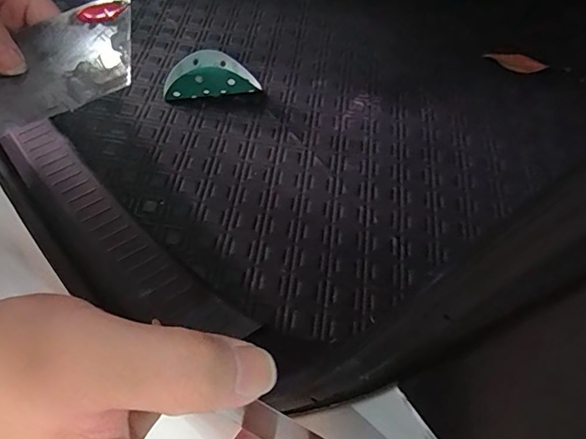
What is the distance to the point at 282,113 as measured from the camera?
0.663 metres

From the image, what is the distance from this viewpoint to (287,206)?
22.38 inches

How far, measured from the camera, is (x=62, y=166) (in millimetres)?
401

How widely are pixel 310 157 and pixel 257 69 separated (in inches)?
7.65

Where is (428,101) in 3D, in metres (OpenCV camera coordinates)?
(0.196, -0.171, 0.682)

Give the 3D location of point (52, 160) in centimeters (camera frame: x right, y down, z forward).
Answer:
(-22.5, -5.5, 40.4)

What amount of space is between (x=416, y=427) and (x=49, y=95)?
0.259 metres

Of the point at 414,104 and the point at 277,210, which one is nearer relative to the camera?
the point at 277,210

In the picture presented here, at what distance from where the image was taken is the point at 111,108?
2.086ft

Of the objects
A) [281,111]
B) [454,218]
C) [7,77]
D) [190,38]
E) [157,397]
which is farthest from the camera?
[190,38]

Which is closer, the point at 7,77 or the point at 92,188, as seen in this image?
the point at 7,77

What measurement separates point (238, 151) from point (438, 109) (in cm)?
29.7

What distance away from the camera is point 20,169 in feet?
1.321

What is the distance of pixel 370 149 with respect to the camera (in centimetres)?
62.7

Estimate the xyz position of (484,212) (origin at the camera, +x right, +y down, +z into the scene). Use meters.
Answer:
(0.229, -0.008, 0.562)

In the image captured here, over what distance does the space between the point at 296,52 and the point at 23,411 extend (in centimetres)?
72.0

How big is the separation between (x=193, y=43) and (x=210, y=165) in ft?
0.878

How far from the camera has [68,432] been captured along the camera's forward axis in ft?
0.380

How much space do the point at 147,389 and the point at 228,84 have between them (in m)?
0.578

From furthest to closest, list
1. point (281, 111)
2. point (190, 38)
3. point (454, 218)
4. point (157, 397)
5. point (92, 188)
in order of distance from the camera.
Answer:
point (190, 38)
point (281, 111)
point (454, 218)
point (92, 188)
point (157, 397)

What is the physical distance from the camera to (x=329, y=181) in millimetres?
595

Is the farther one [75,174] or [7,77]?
[75,174]

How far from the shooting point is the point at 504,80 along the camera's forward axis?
28.56 inches
